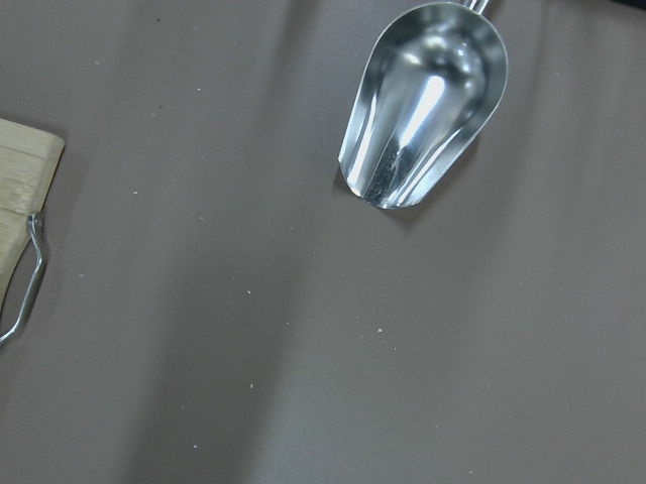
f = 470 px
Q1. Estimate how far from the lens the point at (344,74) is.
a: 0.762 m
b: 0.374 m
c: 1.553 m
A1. b

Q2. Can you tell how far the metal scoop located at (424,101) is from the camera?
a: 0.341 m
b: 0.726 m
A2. a

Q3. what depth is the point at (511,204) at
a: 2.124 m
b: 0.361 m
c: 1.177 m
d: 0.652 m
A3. b

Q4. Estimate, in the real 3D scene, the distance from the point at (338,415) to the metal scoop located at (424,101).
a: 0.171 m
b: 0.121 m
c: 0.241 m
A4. c

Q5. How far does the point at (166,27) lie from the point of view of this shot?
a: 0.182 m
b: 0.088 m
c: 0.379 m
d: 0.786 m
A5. c

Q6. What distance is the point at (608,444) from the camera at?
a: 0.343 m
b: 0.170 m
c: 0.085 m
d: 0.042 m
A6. a

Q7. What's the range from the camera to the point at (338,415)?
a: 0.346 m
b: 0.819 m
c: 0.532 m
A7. a

